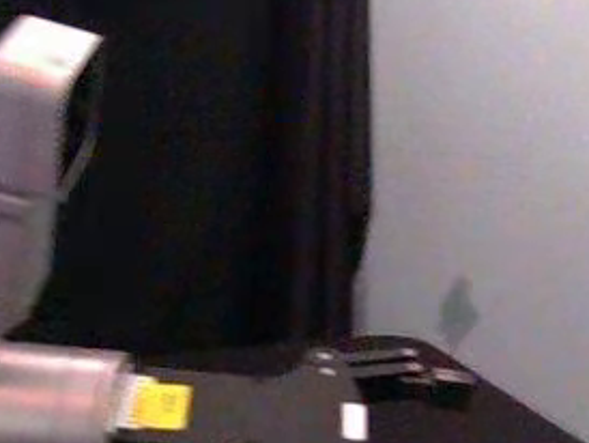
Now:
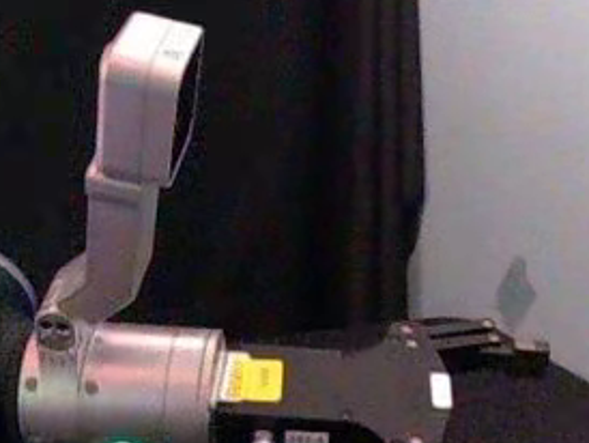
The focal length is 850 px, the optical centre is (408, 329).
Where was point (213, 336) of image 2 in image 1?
[115, 359]
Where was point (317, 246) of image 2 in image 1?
[261, 257]
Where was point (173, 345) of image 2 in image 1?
[69, 367]
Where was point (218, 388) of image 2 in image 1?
[117, 414]
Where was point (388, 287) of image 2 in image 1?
[332, 302]
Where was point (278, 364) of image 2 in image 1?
[185, 390]
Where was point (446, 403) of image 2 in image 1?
[358, 435]
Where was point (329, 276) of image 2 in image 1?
[273, 288]
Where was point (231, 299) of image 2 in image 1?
[170, 309]
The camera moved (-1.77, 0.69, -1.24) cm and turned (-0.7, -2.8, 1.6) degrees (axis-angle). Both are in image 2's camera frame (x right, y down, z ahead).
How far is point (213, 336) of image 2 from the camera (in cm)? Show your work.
Match in image 1: (115, 359)
Lens distortion: small
Without the rotation = (115, 359) rotated by (0.7, 2.8, -1.6) degrees = (162, 356)
Parallax in x = 162 - 213 = -51 px
Pixels from centre = 162 - 408 = -246 px
Depth = (focal length × move right - pixels from centre × move ahead) / parallax = (850 × (-1.77) - (-246) × (-1.24)) / (-51) = (-1504.5 - 305.04) / (-51) = -1809.54 / (-51) = 35.5 cm
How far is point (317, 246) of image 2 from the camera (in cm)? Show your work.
Match in image 1: (261, 257)
Lens distortion: small
Without the rotation = (261, 257) rotated by (0.7, 2.8, -1.6) degrees = (301, 251)
Parallax in x = 301 - 317 = -16 px
Pixels from centre = 301 - 408 = -107 px
Depth = (focal length × move right - pixels from centre × move ahead) / parallax = (850 × (-1.77) - (-107) × (-1.24)) / (-16) = (-1504.5 - 132.68) / (-16) = -1637.18 / (-16) = 102.3 cm
